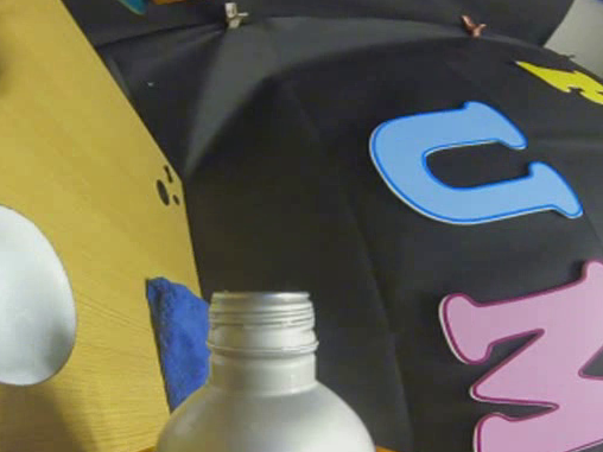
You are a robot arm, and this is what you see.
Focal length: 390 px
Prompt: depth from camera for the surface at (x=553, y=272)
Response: 45.5 centimetres

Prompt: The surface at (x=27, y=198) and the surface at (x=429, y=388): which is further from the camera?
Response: The surface at (x=429, y=388)

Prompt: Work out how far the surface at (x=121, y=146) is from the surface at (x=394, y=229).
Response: 38.6 centimetres

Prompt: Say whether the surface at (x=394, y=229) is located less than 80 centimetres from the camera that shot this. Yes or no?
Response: Yes

